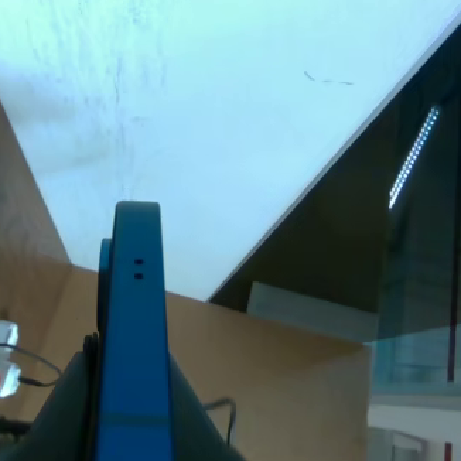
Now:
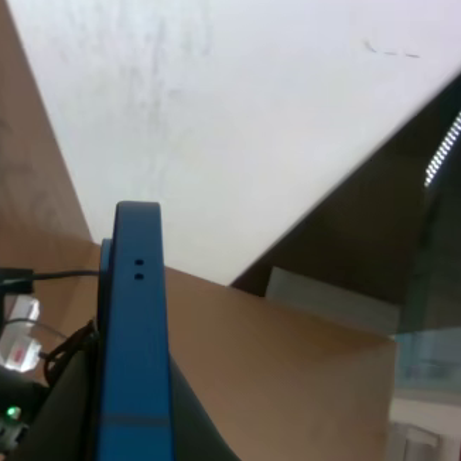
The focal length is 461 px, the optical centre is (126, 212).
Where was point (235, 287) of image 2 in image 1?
[213, 303]
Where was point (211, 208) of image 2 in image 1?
[182, 226]
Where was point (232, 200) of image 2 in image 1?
[201, 218]
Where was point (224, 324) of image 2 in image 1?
[203, 339]
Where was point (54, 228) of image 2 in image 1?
[31, 252]
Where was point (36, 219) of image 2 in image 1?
[11, 244]
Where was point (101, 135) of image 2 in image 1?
[71, 160]
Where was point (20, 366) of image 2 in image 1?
[0, 392]
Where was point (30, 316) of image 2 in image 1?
[9, 340]
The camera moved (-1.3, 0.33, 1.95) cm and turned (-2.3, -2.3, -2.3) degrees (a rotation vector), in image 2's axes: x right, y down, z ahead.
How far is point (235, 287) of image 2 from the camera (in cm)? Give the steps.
In image 1: (213, 303)
Lens distortion: small
Without the rotation = (213, 303) rotated by (2.3, 2.3, 2.3) degrees = (228, 288)
Disparity in x = 228 - 235 = -7 px, too small to triangulate
Estimated depth ~ 111.8 cm
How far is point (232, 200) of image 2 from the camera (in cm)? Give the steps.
In image 1: (201, 218)
Lens distortion: small
Without the rotation = (201, 218) rotated by (2.3, 2.3, 2.3) degrees = (220, 203)
Disparity in x = 220 - 232 = -12 px
Pixels from centre = 220 - 126 = 94 px
Depth = (focal length * move right - pixels from centre * move ahead) / disparity = (461 * (-1.3) - 94 * 1.95) / (-12) = (-599.3 - 183.3) / (-12) = -782.6 / (-12) = 65.2 cm
